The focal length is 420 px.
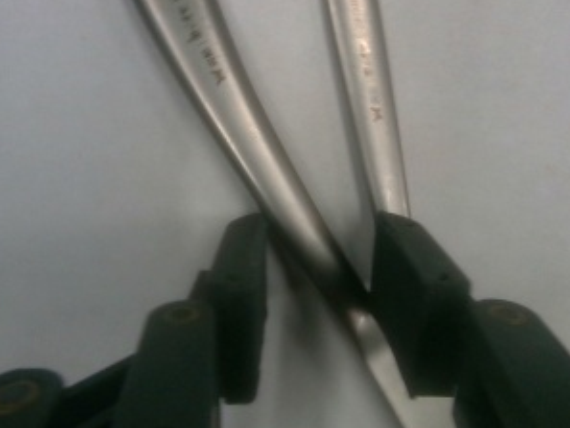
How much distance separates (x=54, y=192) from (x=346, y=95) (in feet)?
0.248

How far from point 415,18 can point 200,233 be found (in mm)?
78

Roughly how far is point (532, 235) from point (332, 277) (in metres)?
0.067

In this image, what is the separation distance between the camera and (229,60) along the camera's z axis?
0.281 feet

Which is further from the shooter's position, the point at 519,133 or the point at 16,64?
the point at 519,133

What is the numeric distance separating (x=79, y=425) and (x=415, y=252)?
6.0cm

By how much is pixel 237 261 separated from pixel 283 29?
0.061 metres

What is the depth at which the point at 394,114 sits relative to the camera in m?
0.108

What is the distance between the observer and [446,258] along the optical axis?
7.5cm

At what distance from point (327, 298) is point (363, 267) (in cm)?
1.1

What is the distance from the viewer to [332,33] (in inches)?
4.12

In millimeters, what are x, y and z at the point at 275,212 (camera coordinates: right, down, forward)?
(-2, 0, 91)

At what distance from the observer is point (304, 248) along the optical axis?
9.2cm

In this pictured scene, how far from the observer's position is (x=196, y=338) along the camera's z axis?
0.060 metres

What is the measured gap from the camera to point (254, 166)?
0.089m

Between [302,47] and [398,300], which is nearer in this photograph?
[398,300]

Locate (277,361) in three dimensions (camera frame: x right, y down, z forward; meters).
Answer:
(-0.002, 0.040, 0.113)

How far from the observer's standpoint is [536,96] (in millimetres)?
115

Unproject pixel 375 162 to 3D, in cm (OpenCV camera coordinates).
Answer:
(2.3, -1.3, 10.8)

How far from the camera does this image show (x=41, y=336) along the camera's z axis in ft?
0.338
